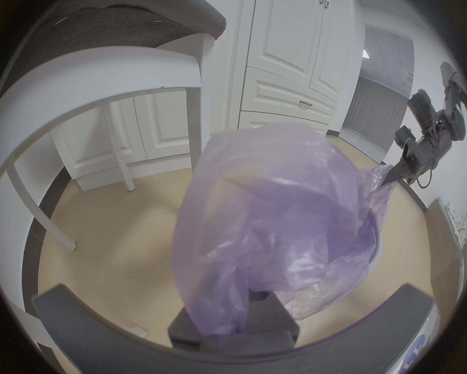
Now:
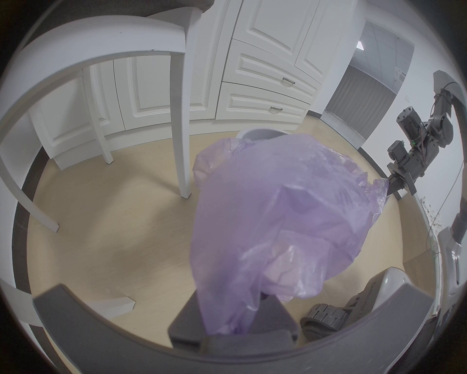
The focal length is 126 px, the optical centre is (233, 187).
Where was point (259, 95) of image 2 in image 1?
[277, 121]
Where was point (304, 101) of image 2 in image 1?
[322, 122]
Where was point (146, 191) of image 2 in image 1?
[166, 223]
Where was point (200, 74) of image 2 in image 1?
[218, 104]
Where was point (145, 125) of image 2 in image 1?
[167, 155]
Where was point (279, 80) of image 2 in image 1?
[296, 104]
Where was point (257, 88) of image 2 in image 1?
[276, 115]
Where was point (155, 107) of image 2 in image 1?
[175, 138]
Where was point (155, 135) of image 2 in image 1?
[176, 165]
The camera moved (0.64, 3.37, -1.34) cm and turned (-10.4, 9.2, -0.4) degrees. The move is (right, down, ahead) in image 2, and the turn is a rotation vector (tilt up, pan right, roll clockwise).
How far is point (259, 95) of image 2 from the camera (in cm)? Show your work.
In image 1: (277, 121)
Lens distortion: too large to triangulate
Depth ≈ 55.2 cm
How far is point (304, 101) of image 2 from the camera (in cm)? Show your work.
In image 1: (322, 122)
Lens distortion: too large to triangulate
Depth ≈ 72.7 cm
